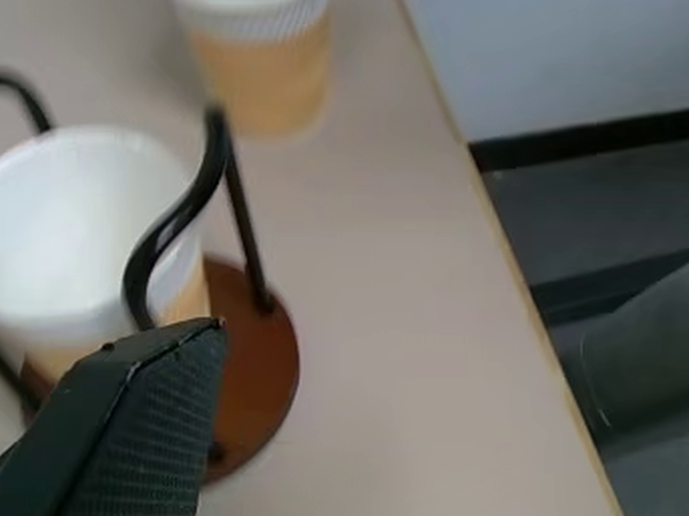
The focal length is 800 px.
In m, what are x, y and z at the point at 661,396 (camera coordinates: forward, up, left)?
(0.485, -0.088, -0.201)

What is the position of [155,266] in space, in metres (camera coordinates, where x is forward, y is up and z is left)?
(0.197, -0.002, 0.046)

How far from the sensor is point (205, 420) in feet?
0.325

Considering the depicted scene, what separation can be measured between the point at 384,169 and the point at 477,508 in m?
0.161

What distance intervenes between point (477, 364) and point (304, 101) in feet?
0.461

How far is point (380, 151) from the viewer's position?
1.235 feet

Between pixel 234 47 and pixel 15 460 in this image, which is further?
pixel 234 47

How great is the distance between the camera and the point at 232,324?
320mm

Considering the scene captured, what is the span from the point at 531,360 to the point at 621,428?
0.869ft

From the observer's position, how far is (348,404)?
307mm

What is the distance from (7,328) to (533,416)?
0.623ft

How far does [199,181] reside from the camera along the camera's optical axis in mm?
197

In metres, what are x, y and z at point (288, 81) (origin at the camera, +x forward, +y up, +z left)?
(0.341, 0.075, 0.023)

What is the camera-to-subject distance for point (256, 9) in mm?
302

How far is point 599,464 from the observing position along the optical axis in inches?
11.52

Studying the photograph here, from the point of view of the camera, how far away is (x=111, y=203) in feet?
0.802

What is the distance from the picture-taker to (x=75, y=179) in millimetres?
245

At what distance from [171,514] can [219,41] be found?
10.23 inches
